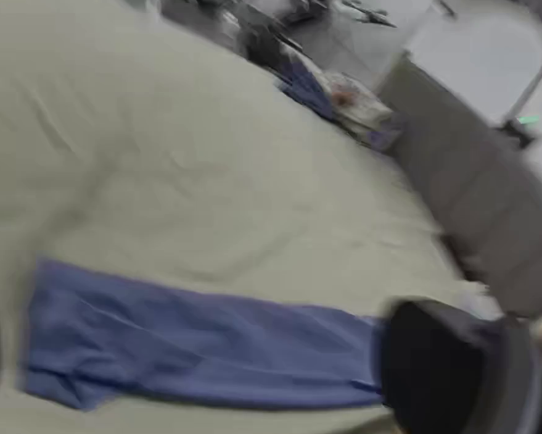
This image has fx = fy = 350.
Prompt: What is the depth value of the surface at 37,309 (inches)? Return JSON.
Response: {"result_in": 8.3}

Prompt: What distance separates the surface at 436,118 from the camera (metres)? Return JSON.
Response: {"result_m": 1.186}

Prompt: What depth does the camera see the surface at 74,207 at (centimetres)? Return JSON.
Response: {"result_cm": 29.0}

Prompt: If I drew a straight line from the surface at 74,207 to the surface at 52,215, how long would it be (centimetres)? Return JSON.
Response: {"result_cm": 2.5}

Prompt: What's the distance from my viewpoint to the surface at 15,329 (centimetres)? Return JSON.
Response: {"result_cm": 19.5}

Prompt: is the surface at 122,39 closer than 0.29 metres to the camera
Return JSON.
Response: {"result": false}

